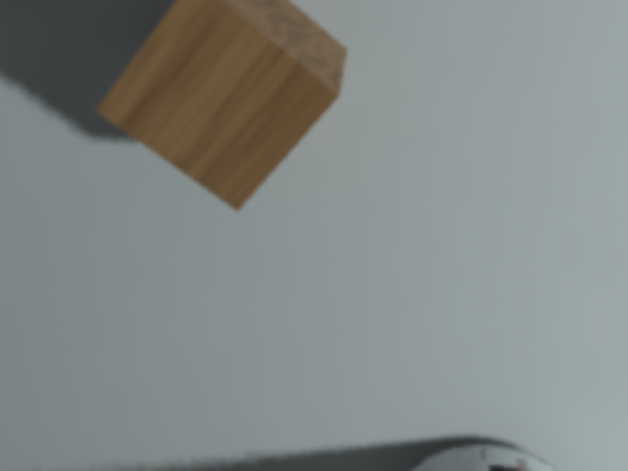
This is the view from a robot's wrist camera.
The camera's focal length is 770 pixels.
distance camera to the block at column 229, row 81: 131 mm
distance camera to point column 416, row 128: 163 mm
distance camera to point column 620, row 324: 182 mm
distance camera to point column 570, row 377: 191 mm
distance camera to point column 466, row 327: 186 mm
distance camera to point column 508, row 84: 156 mm
